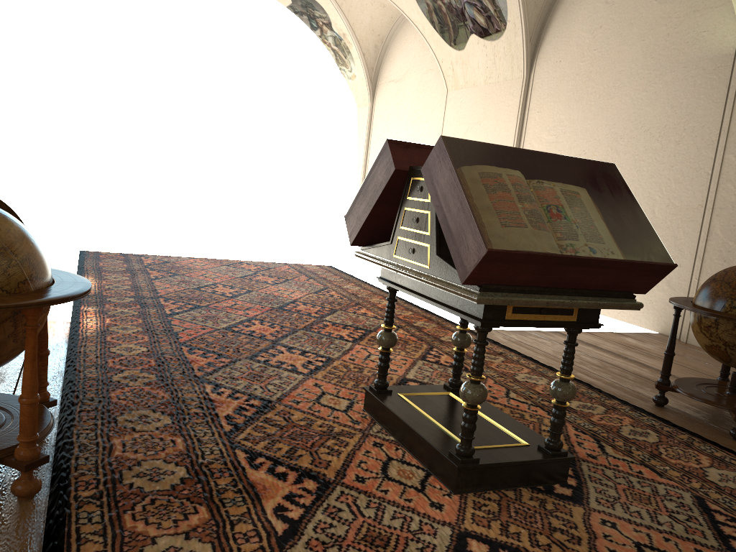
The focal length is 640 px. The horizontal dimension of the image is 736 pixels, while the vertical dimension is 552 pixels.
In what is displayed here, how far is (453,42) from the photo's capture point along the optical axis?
14.5 m

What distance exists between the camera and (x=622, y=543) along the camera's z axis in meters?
3.24

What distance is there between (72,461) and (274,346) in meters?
2.88

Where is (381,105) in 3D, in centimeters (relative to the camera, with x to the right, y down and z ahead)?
(40, -556, 1931)

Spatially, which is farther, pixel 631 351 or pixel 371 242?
pixel 631 351

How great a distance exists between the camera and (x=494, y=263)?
10.1 feet

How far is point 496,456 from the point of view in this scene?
3.71 meters

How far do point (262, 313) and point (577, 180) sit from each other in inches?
188

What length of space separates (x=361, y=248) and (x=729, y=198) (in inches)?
251

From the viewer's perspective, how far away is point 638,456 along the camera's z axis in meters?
4.43

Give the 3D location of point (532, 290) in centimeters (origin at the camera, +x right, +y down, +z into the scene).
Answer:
(86, 1, 333)

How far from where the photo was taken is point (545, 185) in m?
3.51

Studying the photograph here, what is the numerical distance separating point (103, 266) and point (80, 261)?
0.48 metres

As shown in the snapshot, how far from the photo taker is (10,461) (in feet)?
9.80

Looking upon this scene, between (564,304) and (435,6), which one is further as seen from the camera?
(435,6)

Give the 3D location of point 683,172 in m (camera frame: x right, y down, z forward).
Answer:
(4.63, -1.71, 9.36)

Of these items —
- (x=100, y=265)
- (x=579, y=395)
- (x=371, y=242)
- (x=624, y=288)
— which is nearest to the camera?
(x=624, y=288)

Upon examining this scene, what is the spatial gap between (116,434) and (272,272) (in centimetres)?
734

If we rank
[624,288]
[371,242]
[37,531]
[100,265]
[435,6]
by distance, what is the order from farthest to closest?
[435,6]
[100,265]
[371,242]
[624,288]
[37,531]

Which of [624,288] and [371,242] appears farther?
[371,242]

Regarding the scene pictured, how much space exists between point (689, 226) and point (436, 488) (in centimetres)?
735

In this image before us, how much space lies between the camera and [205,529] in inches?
115

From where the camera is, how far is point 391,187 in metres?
4.08
